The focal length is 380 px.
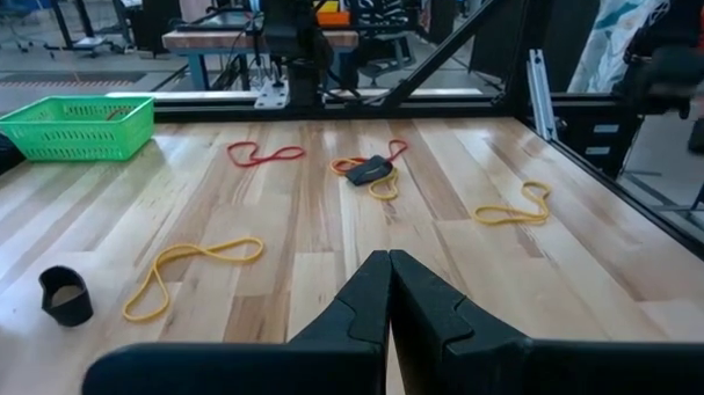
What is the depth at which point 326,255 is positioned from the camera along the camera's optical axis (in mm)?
330

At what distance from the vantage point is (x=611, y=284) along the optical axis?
298 millimetres

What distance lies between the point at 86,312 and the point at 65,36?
5.868 meters

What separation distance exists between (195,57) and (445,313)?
1744 millimetres

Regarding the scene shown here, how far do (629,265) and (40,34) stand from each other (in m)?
6.830

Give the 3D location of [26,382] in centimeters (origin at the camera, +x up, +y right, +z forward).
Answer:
(-11.2, -19.7, 22.6)

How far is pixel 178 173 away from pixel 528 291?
40.5 cm

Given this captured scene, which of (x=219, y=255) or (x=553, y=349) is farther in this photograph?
(x=219, y=255)

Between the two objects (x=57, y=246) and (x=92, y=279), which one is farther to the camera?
(x=57, y=246)

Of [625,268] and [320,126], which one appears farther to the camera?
[320,126]

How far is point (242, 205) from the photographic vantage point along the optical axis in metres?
0.400

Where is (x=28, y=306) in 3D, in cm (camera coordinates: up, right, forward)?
(-8.1, -24.0, 27.7)

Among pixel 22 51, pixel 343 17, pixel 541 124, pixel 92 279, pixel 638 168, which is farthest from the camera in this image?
pixel 22 51

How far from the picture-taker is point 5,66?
4265mm

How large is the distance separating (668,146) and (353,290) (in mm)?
3383

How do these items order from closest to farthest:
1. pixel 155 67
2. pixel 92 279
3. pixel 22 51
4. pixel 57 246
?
1. pixel 92 279
2. pixel 57 246
3. pixel 155 67
4. pixel 22 51

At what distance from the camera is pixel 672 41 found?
0.595 m

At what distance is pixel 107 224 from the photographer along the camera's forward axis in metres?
0.369

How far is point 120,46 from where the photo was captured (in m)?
4.801

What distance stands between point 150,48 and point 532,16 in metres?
5.413

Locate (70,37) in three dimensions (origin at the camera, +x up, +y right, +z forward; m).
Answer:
(2.065, -3.638, 4.880)

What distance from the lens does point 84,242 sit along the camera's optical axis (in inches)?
13.53

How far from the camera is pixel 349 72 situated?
8.972ft
